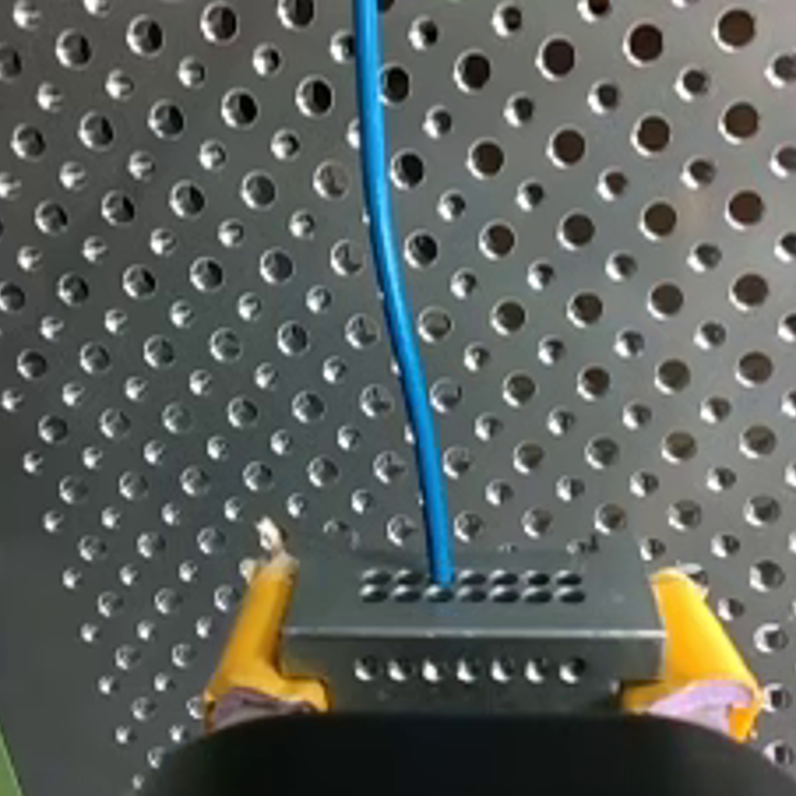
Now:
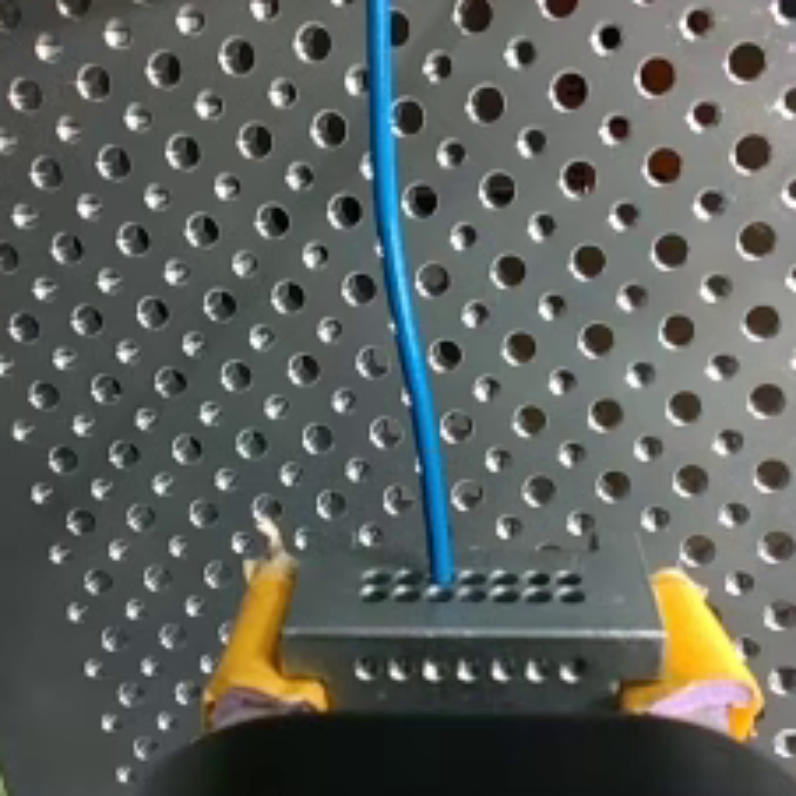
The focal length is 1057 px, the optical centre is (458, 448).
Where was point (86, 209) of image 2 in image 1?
[21, 18]
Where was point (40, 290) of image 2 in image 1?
out of view
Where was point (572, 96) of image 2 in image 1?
out of view
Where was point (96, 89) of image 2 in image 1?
out of view
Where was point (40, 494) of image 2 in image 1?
out of view
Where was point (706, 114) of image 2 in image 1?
out of view
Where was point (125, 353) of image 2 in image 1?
[69, 179]
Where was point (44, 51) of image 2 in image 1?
out of view
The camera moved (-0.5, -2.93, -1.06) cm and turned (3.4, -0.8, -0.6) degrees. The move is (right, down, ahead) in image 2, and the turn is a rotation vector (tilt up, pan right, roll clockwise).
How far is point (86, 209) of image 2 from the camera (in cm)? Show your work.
In image 1: (21, 18)
Lens distortion: small
Corrected for the turn = (21, 18) rotated by (-3.4, 0.8, 0.6) degrees = (52, 87)
Parallax in y = 87 - 209 = -122 px
Pixels from centre = 87 - 448 = -361 px
Depth = (focal length × move down - pixels from centre × move ahead) / parallax = (1057 × (-2.93) - (-361) × (-1.06)) / (-122) = (-3097.01 - 382.66) / (-122) = -3479.67 / (-122) = 28.5 cm
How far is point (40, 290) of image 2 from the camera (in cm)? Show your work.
In image 1: out of view, so can't triangulate
Estimated depth ≈ 29.7 cm
